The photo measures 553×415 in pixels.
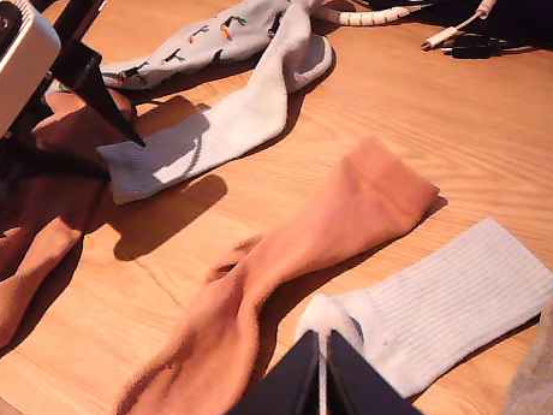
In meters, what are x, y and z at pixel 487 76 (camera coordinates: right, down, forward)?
(0.172, -0.107, 0.440)

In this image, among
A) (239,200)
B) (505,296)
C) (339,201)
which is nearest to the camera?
(505,296)

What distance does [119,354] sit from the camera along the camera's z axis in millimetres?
345

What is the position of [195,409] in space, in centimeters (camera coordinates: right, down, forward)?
(-4.6, 11.5, 30.9)

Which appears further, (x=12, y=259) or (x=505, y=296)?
(x=12, y=259)

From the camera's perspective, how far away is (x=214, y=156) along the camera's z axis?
43.8 centimetres

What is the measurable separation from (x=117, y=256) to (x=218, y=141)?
0.396 ft

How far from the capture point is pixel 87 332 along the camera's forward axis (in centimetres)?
36.1

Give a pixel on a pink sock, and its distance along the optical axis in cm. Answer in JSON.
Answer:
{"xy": [23, 254], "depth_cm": 40.1}

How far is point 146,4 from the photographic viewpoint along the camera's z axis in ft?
2.021

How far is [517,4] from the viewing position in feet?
1.555

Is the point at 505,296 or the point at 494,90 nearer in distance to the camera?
the point at 505,296

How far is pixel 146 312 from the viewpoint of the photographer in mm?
362

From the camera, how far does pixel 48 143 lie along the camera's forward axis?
1.475 ft

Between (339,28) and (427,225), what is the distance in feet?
0.808

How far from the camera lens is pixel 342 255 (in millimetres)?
340

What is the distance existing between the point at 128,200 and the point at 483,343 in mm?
272

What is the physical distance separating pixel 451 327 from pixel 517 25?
0.957 ft
